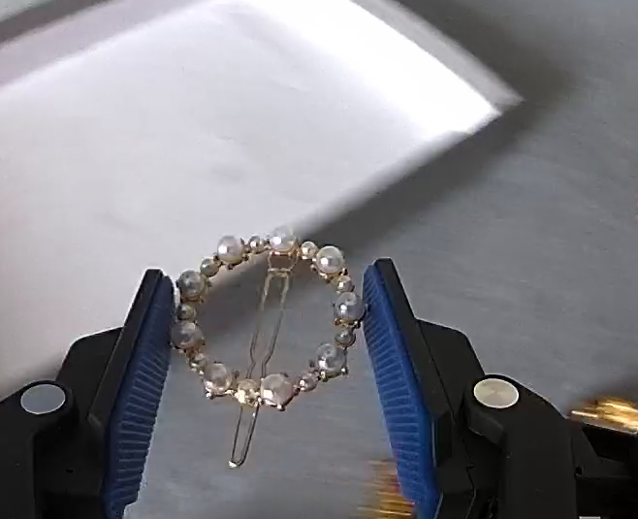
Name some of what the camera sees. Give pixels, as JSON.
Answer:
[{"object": "round pearl hair clip", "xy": [268, 321]}]

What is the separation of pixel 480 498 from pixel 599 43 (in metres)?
0.318

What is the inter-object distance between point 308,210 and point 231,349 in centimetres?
6.5

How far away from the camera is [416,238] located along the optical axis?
0.228 m

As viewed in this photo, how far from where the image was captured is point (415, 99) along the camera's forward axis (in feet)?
0.873

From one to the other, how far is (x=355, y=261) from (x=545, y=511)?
0.161 metres

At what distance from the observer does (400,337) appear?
0.099m

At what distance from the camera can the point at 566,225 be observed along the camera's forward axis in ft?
0.763

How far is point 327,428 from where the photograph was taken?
18.5 centimetres

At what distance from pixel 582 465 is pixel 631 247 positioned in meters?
0.181

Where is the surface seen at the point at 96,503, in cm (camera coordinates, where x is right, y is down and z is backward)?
(-2.8, 3.3, -6.9)

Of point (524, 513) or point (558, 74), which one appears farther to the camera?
point (558, 74)

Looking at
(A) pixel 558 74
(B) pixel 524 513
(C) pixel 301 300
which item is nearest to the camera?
(B) pixel 524 513

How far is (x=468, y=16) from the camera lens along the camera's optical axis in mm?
322

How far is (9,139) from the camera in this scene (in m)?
0.250

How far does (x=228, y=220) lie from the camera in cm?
22.8

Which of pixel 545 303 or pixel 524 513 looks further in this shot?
pixel 545 303

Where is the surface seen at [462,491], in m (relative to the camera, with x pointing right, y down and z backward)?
(0.019, 0.031, -0.073)
